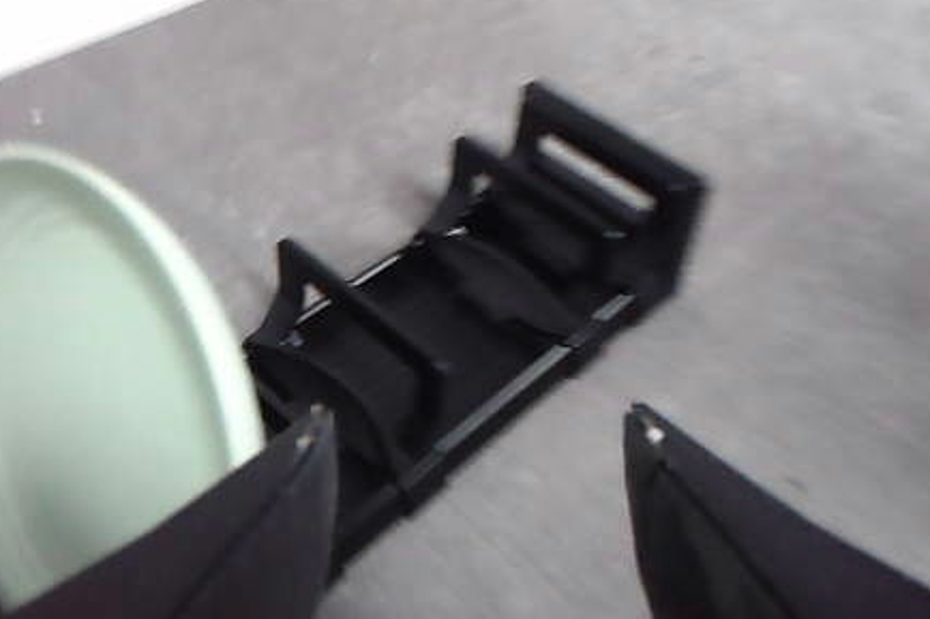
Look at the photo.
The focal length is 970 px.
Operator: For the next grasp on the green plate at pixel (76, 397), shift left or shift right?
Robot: My answer: left.
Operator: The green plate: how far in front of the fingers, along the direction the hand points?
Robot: Estimated 0.188 metres.
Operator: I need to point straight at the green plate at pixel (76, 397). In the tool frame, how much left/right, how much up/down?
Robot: Go 0.142 metres left and 0.099 metres down.
